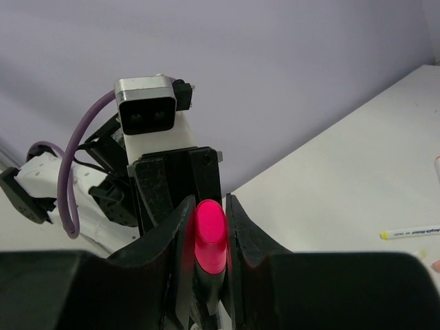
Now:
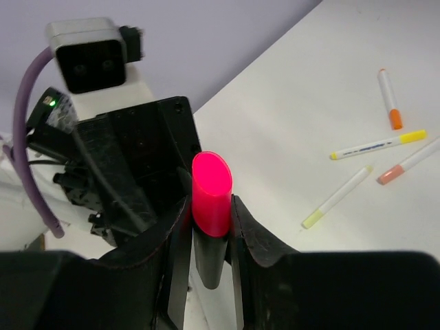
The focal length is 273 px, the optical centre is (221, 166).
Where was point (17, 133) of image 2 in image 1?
moved
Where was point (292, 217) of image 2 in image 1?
hidden
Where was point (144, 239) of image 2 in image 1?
on the gripper
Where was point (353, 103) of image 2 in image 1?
[407, 185]
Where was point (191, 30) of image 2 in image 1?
[255, 110]
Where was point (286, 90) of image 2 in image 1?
[339, 168]
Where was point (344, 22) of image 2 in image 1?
[399, 111]
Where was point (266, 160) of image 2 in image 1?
[313, 231]
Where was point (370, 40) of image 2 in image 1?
[426, 128]
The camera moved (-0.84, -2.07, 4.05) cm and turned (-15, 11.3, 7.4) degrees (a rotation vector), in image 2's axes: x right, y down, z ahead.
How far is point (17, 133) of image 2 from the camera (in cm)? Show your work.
In image 1: it moved, so can't triangulate
Depth by eye: about 17.5 cm
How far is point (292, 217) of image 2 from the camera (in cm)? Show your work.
In image 1: hidden, so can't triangulate
Depth by eye: about 40.0 cm
